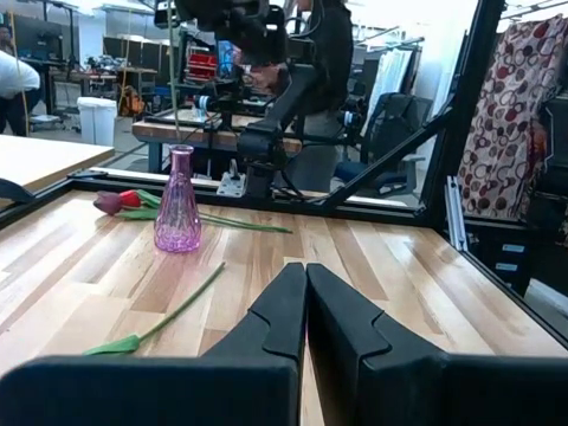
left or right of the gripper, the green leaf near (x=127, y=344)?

left

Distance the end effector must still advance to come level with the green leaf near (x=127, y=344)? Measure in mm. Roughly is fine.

196 millimetres

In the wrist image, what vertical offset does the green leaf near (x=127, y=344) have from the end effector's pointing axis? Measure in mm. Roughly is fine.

179 millimetres down

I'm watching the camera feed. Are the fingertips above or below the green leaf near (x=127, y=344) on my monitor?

above

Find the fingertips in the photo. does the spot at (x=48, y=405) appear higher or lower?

lower

